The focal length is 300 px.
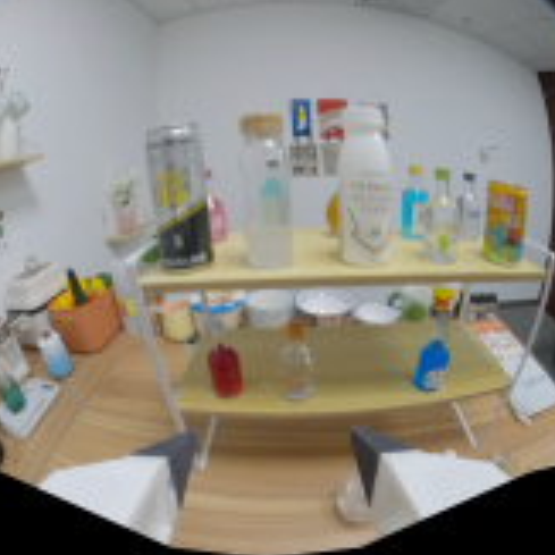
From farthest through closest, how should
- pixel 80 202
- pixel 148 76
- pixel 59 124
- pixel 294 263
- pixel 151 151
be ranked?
pixel 148 76, pixel 80 202, pixel 59 124, pixel 294 263, pixel 151 151

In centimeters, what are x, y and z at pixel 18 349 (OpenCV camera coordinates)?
(-70.3, 18.6, 55.7)

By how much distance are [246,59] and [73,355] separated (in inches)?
80.64

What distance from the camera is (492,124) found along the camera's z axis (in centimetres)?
167.2

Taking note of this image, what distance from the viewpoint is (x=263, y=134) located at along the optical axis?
237 millimetres

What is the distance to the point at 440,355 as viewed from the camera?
0.31 meters

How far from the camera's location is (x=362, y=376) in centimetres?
37.3

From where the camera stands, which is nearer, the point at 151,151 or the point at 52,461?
the point at 151,151

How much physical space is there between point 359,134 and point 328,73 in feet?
6.44

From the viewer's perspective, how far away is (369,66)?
1.63 m

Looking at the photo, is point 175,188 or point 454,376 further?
point 454,376

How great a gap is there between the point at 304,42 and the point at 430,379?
2198 millimetres

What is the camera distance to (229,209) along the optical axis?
207.7 cm

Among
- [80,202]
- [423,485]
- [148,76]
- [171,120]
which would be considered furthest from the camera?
[171,120]

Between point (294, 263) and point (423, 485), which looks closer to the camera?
point (423, 485)

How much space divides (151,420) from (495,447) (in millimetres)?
655

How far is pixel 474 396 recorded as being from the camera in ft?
1.02

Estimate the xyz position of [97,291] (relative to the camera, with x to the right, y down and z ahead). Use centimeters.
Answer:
(-49.4, 3.3, 71.0)

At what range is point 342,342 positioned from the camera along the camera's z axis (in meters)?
0.45

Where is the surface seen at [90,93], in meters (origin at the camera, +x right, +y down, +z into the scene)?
(-0.894, -0.919, 1.010)

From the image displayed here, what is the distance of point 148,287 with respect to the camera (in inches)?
10.54

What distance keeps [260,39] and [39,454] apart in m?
2.42

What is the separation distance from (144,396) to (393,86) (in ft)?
7.45
